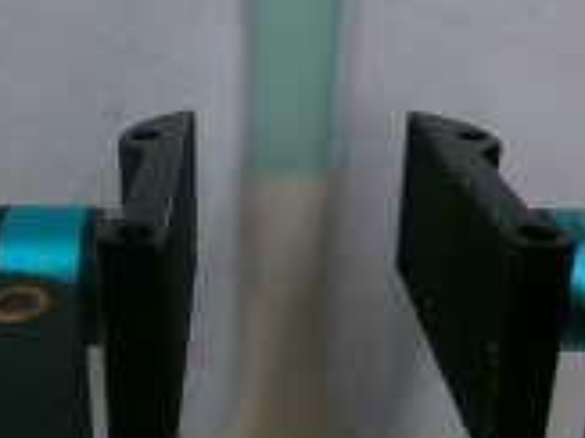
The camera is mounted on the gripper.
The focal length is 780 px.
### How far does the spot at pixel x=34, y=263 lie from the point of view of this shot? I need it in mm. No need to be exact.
75 mm

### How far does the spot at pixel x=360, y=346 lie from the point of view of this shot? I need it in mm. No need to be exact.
121 mm

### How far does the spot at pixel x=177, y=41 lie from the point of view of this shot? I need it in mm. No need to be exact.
113 mm

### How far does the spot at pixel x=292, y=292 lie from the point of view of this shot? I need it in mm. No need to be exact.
119 mm

